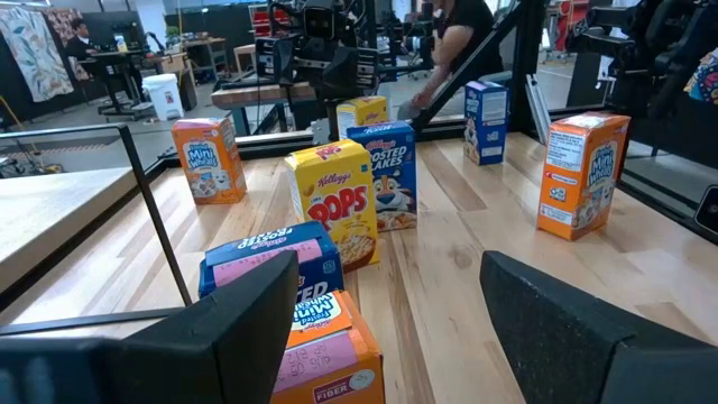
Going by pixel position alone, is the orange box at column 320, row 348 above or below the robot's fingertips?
The orange box at column 320, row 348 appears below the robot's fingertips in the picture.
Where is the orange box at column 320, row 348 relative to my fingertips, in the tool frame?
It's 0.03 m left, 0.06 m down and 0.03 m forward in the gripper's frame.
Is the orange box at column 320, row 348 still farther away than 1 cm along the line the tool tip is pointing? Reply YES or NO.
YES
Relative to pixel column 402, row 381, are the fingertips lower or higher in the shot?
In the shot, the fingertips appear higher than pixel column 402, row 381.
